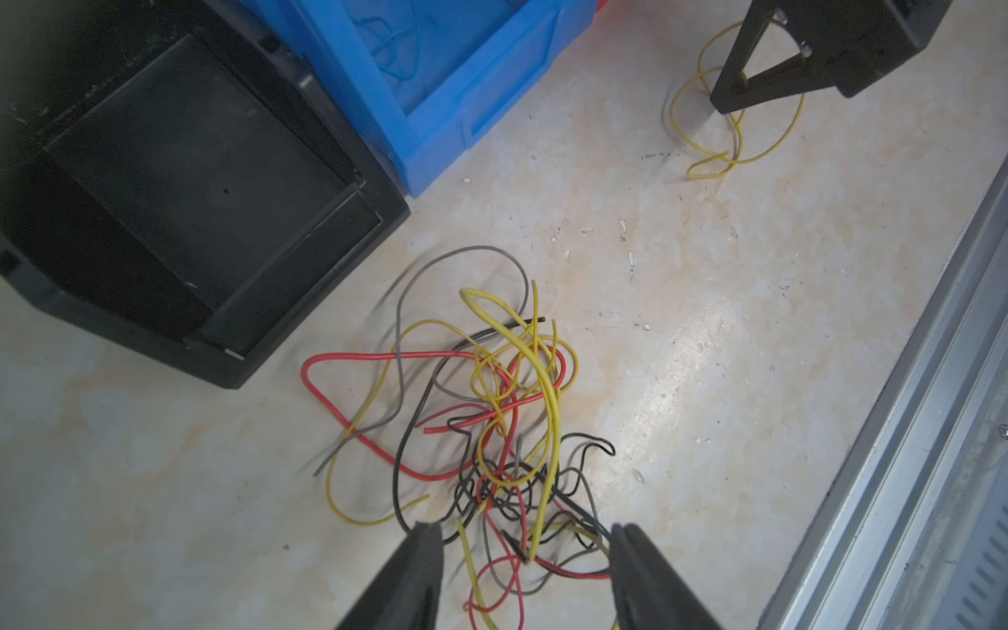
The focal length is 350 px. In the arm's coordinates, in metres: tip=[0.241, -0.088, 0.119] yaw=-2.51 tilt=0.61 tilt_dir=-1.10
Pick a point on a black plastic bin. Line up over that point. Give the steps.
Black plastic bin: pixel (197, 195)
Going straight down, the gripper lands at: (495, 456)
Error right in the image ≈ -0.164 m
Error up in the image ≈ 0.133 m
Image right, in the arm's axes = (cos(yaw), sin(yaw)) = (cos(-2.51), sin(-2.51)) = (-0.807, -0.590)
Image up, in the arm's axes = (-sin(yaw), cos(yaw)) = (0.590, -0.807)
Move = error right × image right + error up × image up = -0.164 × (-0.807, -0.590) + 0.133 × (0.590, -0.807) = (0.211, -0.011) m
New position = tip + move = (0.241, -0.088) + (0.211, -0.011) = (0.452, -0.099) m
Distance to move = √(0.211² + (-0.011)²) = 0.211 m
Lined up before moving (within 0.02 m)? 0.211 ≥ 0.02, so no
